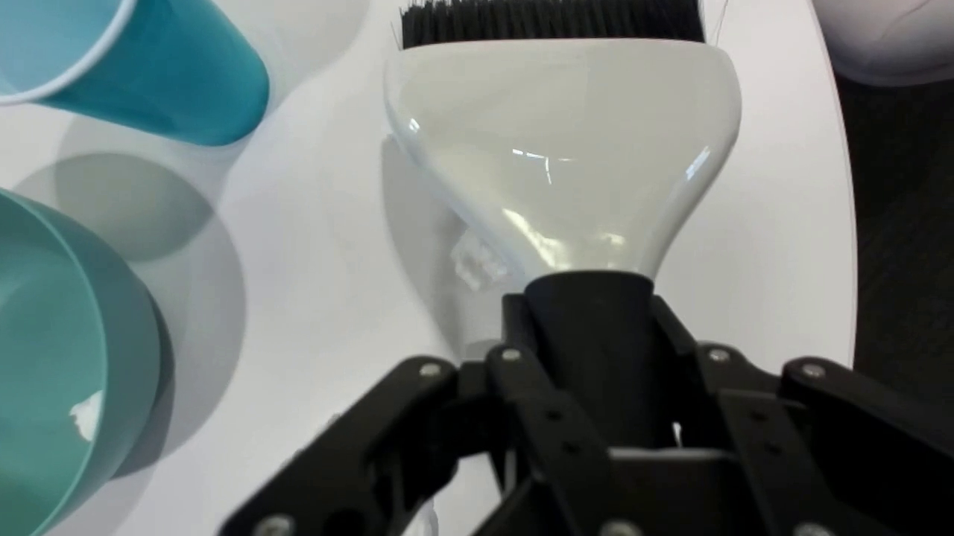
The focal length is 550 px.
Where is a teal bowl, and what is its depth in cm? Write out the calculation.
Position in the image: (127, 336)
Endpoints: (80, 225), (80, 503)
Size in the image = 503 − 225 = 278 px
Physical size ≈ 12.0 cm
Depth = focal length × physical size ÷ size in the image = 550 × 12.0 ÷ 278 = 23.7 cm
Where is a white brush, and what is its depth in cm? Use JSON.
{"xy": [574, 134], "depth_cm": 16.1}
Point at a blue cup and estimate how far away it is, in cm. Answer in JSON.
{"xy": [179, 68], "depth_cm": 21.6}
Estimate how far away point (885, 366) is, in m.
0.996
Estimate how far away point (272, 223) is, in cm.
29.5
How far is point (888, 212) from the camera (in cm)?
100.8
